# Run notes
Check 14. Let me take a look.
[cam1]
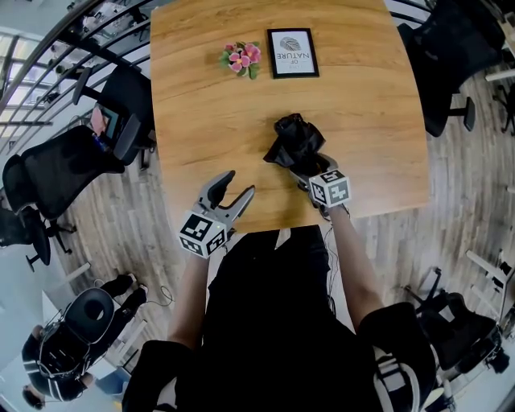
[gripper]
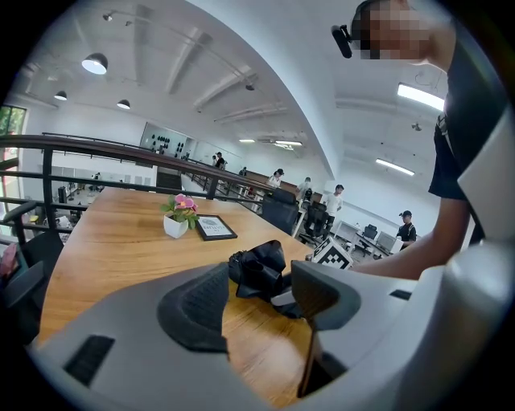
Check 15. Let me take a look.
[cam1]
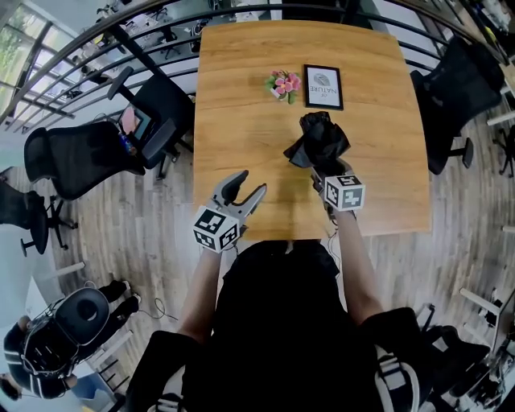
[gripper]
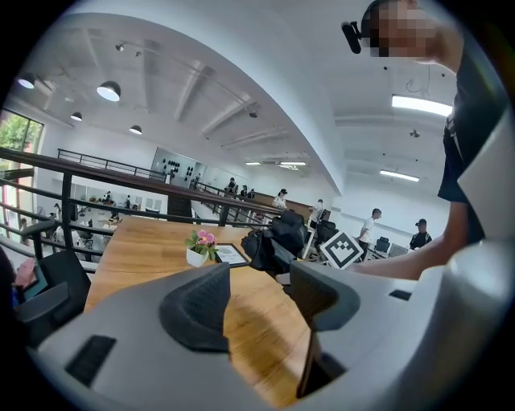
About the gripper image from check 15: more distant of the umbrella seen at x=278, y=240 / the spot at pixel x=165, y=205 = the spot at pixel x=165, y=205
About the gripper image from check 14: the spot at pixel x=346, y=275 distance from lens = 0.05 m
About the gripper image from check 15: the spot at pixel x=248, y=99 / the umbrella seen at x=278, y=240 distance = 3.62 m
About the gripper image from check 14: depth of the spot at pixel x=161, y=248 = 0.29 m
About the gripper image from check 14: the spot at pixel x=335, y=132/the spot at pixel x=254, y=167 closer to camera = the spot at pixel x=335, y=132
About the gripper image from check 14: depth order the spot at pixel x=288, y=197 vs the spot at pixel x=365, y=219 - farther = the spot at pixel x=365, y=219
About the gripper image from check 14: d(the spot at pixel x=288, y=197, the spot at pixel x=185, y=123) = 6.06 m
